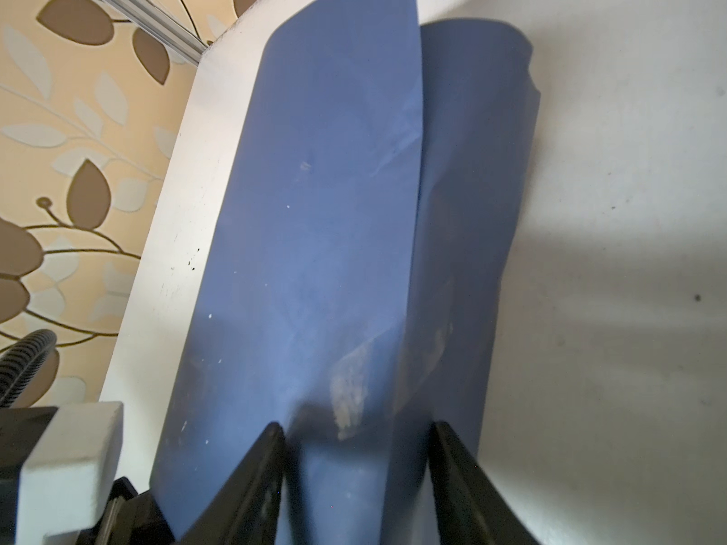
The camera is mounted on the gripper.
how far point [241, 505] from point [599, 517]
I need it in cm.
11.5 centimeters.
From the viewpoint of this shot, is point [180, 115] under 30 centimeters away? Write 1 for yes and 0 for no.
0
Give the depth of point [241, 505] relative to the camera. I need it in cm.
6.3 centimeters.
